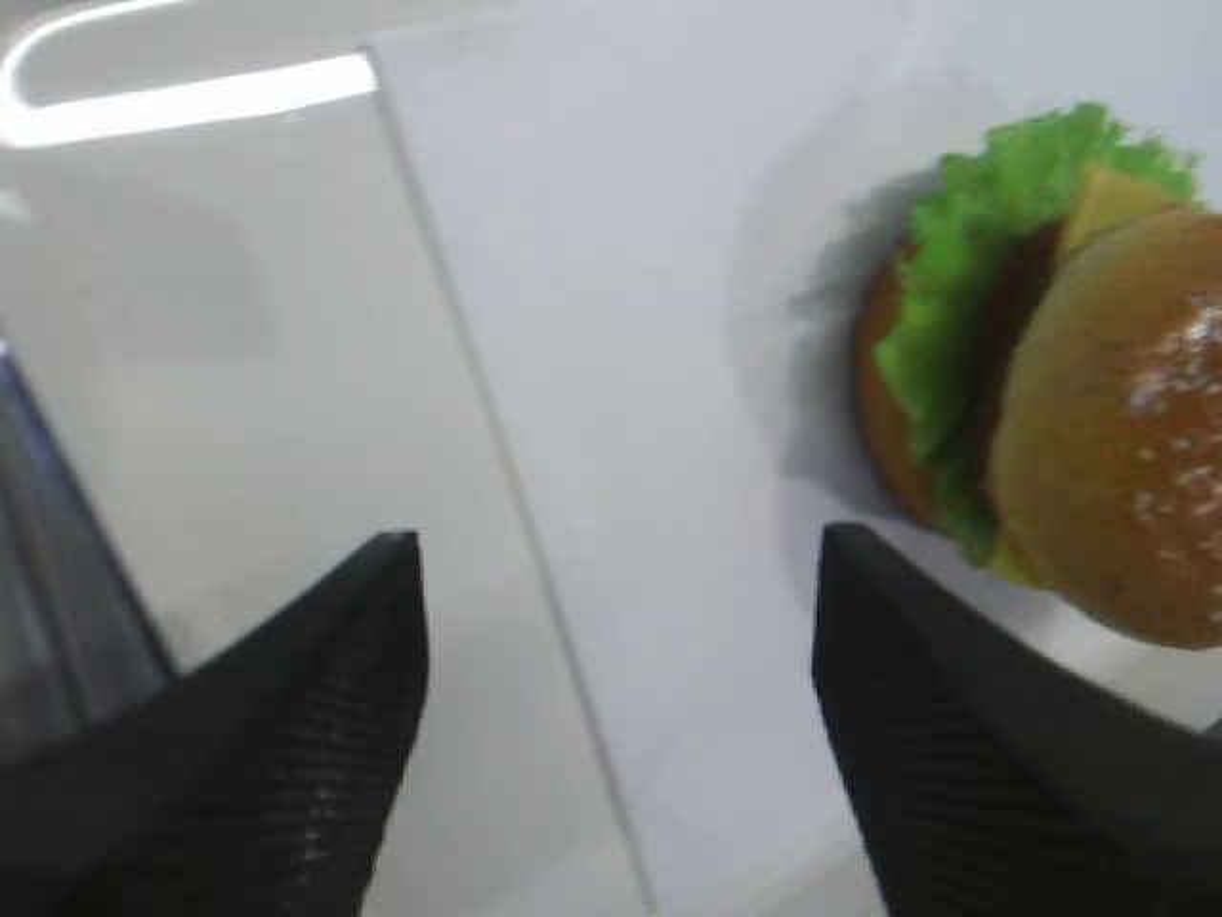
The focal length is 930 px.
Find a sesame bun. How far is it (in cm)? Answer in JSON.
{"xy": [1104, 457], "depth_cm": 16.6}
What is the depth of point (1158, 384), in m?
0.162
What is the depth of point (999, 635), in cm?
9.0
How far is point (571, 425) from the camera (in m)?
0.199
